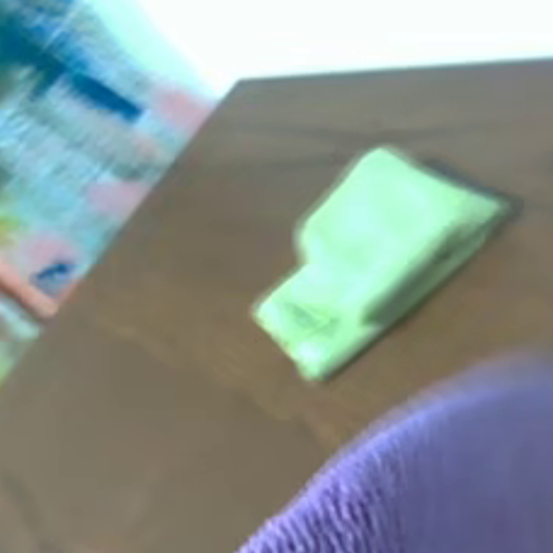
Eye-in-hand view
Is the green cloth more than 20 cm wide, edge to edge?
no

i need the depth for the green cloth
about 55.8 cm

